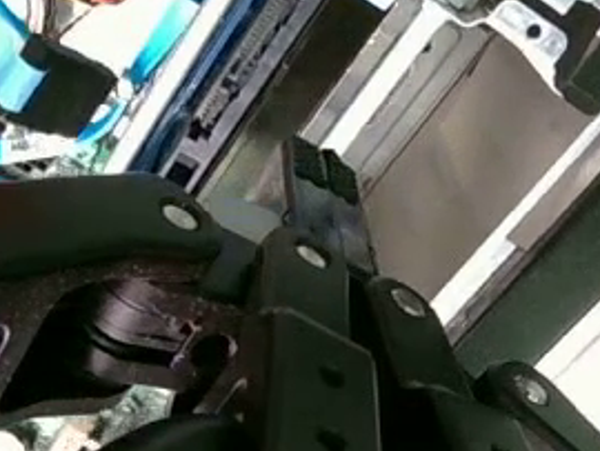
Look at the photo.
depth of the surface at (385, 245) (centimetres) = 32
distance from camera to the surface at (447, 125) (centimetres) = 33
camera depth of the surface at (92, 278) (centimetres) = 10
